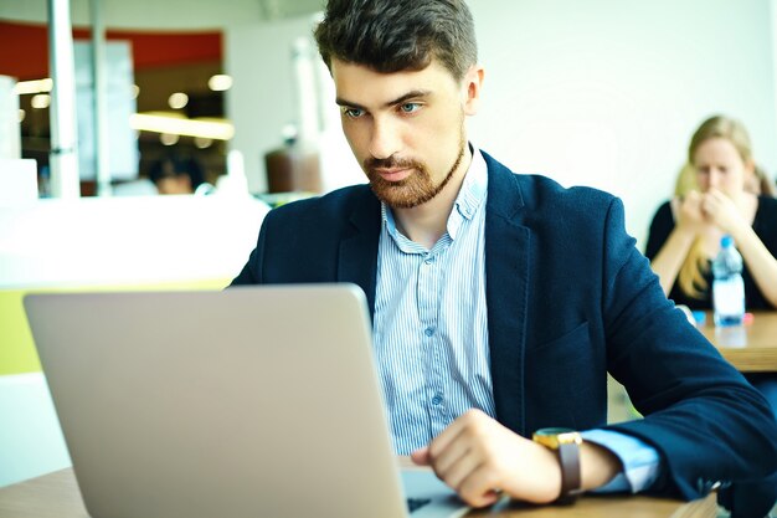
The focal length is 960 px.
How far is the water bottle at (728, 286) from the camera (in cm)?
301.0
